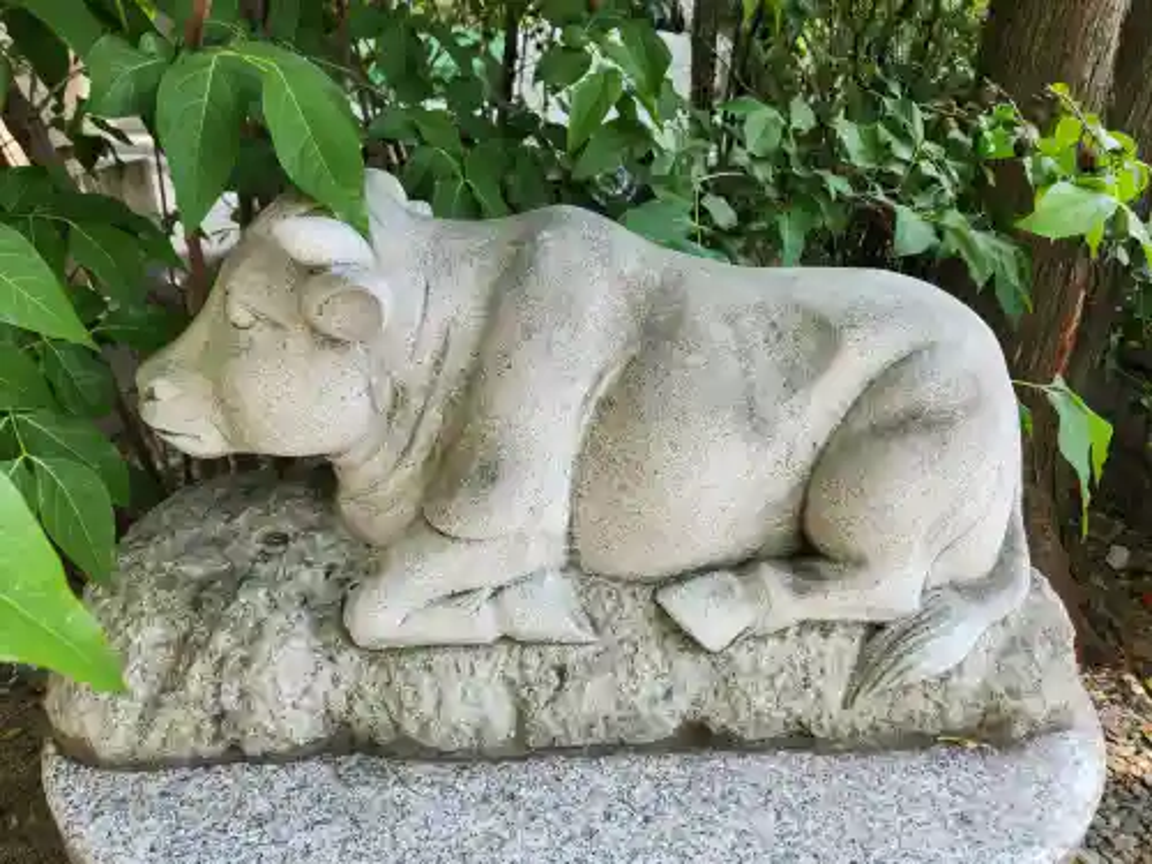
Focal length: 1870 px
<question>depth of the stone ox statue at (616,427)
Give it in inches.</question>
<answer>Close to 66.5 in.</answer>
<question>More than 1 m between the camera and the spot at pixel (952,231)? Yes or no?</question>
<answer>yes</answer>
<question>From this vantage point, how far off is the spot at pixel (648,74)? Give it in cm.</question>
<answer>Approximately 178.3 cm.</answer>
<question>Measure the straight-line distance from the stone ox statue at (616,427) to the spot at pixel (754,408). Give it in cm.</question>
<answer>Somewhere around 12.6 cm.</answer>
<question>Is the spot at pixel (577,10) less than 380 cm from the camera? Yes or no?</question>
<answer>yes</answer>
